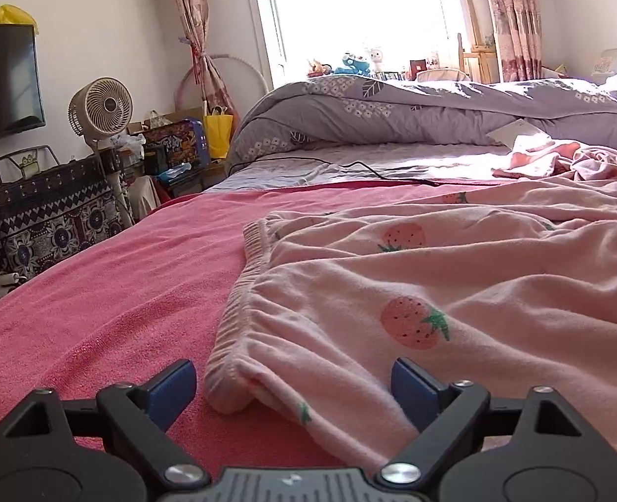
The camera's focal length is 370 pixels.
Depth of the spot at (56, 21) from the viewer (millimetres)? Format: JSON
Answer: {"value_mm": 1307}
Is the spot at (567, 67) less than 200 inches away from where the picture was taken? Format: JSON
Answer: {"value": true}
